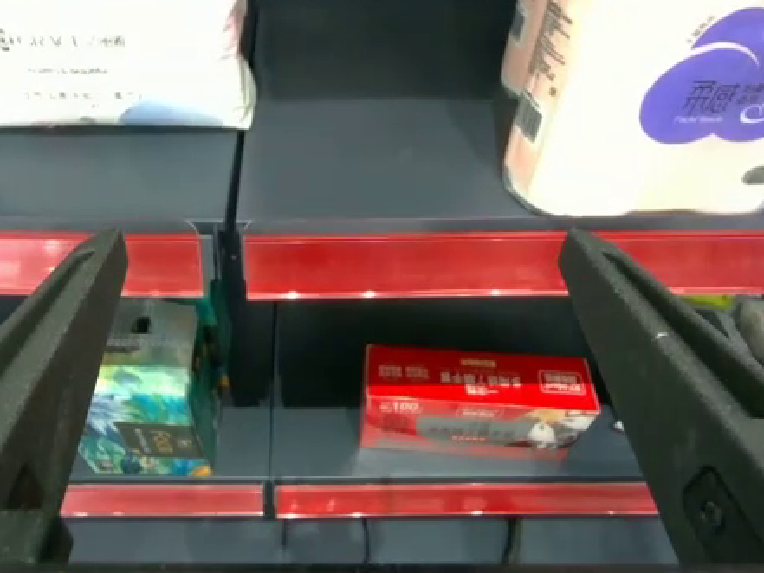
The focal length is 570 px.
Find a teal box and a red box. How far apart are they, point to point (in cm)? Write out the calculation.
Teal box: at (149, 435), depth ≈ 54.8 cm
Red box: at (456, 402), depth ≈ 57.7 cm
Gap in the image plane ≈ 30.6 cm
Depth gap = 57.7 − 54.8 = 2.9 cm
Straight-line distance = √(gap in the image plane² + depth gap²) = √(30.6² + 2.9²) = 30.7 cm
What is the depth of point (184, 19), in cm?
32.5
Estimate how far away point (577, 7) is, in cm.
26.8
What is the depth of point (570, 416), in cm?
58.2
